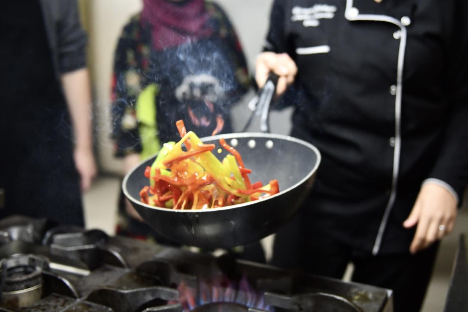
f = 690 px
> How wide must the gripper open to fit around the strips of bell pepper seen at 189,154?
0.4 in
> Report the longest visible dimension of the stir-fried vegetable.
7.6 in
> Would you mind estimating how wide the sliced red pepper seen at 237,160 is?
0.3 in
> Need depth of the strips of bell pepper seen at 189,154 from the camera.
38.4 in
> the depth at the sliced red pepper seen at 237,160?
40.6 in
